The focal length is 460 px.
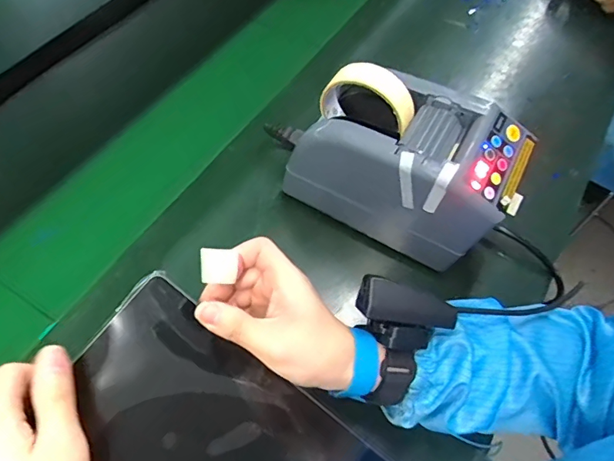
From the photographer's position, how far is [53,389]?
26.1 centimetres

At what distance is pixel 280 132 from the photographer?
51.4 cm

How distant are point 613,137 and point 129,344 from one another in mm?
859

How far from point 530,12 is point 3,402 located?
2.717 ft

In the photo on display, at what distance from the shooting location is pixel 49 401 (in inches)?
10.13

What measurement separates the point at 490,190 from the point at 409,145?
0.254ft

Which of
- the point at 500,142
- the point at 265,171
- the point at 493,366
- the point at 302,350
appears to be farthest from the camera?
the point at 265,171

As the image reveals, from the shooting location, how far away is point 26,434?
247 millimetres

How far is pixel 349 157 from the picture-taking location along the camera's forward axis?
1.366ft

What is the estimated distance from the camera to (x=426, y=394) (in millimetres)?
347

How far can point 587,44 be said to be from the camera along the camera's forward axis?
69.5 cm

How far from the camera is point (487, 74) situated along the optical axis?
0.65m

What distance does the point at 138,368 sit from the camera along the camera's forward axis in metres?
0.30

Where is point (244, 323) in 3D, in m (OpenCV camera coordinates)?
(-0.043, 0.063, 0.313)

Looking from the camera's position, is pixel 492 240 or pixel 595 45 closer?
pixel 492 240

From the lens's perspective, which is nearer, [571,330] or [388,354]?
[388,354]

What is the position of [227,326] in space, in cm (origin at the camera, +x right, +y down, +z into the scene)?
(-5.5, 6.6, 31.2)

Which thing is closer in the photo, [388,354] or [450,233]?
[388,354]

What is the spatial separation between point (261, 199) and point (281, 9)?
0.34m

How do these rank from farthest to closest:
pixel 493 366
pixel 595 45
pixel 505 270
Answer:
pixel 595 45, pixel 505 270, pixel 493 366

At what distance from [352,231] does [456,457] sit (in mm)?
234

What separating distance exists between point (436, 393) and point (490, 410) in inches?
1.66

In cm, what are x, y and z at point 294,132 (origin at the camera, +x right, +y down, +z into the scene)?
(-1.4, -10.9, 50.5)
